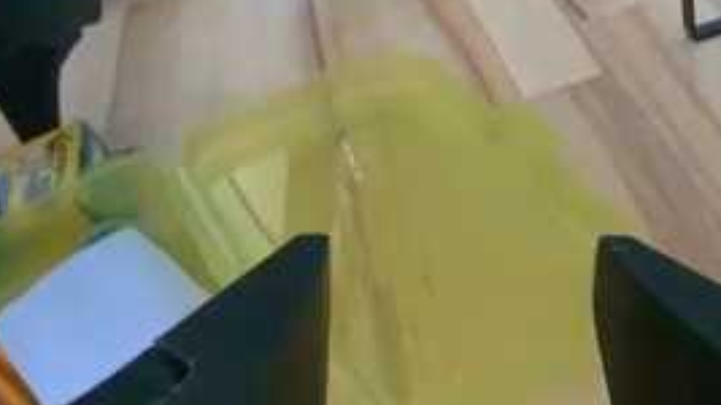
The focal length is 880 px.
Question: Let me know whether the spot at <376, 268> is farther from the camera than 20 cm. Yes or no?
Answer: yes

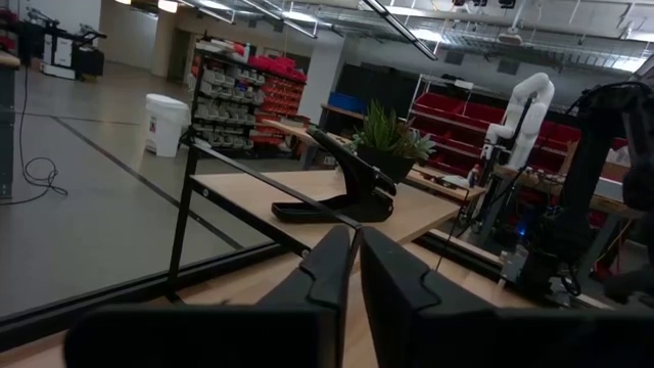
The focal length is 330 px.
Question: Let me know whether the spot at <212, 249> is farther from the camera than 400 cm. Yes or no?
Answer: no

